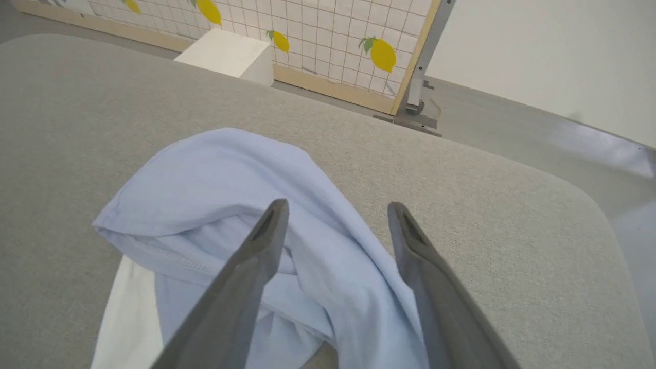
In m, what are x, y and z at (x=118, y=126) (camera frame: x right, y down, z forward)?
(-0.259, -0.072, 0.304)

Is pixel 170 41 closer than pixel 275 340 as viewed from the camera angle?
No

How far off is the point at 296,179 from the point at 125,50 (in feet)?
1.42

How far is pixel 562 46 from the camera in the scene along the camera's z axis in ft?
2.38

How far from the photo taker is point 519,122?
0.95 meters

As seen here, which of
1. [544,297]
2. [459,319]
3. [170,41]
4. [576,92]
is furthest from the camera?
[170,41]

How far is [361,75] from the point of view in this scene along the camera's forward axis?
0.82 metres

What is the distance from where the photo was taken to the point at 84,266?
0.22 meters

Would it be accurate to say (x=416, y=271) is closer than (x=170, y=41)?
Yes

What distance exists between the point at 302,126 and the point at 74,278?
280 millimetres

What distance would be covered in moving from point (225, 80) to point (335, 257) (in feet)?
1.11

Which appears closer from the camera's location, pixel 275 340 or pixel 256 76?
pixel 275 340

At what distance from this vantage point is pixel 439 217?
0.931 feet

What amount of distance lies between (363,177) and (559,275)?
23.8 cm

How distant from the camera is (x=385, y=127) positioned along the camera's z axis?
0.37 metres

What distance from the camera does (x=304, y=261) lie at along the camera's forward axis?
0.19 m

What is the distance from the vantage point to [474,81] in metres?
0.89

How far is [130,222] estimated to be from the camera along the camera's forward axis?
0.19 meters

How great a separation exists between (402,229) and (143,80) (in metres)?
0.44

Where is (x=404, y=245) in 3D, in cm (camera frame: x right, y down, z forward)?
(2.5, 2.0, 8.4)

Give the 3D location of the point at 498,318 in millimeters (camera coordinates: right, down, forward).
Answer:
(158, 125, 231)

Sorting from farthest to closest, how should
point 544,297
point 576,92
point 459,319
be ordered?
point 576,92
point 544,297
point 459,319

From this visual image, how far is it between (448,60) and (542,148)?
1.561 ft
